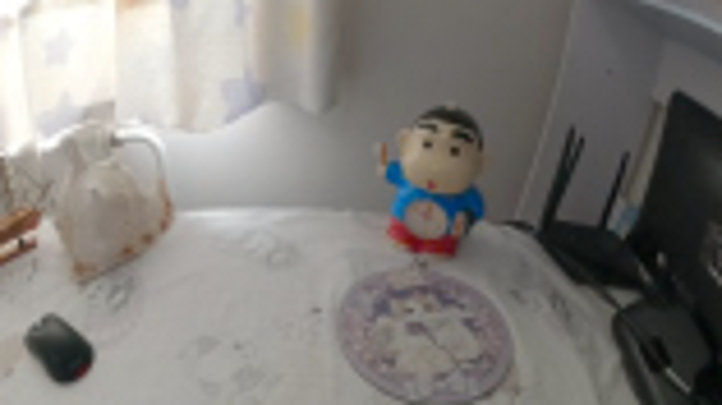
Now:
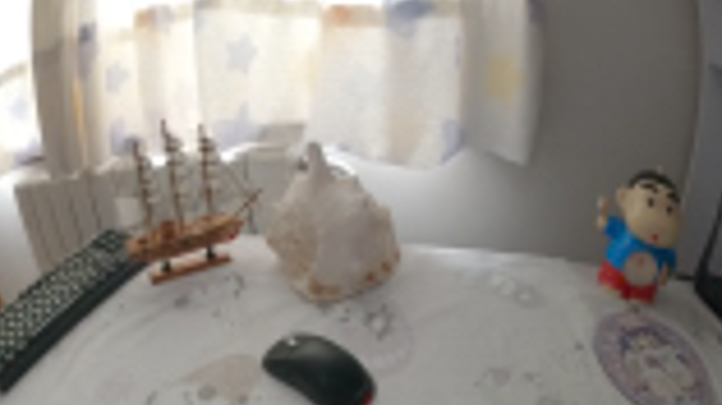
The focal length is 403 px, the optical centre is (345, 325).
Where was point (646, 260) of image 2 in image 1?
[433, 209]
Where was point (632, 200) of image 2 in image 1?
[411, 142]
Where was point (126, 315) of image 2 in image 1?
out of view
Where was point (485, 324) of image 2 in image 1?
[217, 290]
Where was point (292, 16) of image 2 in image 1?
[104, 1]
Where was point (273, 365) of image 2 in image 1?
[28, 343]
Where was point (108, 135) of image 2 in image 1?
out of view
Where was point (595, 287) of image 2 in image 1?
[379, 241]
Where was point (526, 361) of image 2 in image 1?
[242, 329]
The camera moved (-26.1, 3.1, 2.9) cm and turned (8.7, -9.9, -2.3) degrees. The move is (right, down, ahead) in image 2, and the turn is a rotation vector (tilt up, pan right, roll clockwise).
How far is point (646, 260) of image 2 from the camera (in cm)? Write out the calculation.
Same point in image 1: (433, 209)
Lens distortion: too large to triangulate
Depth ≈ 50.2 cm
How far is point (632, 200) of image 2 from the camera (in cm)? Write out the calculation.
Same point in image 1: (411, 142)
Lens distortion: too large to triangulate
Depth ≈ 48.1 cm
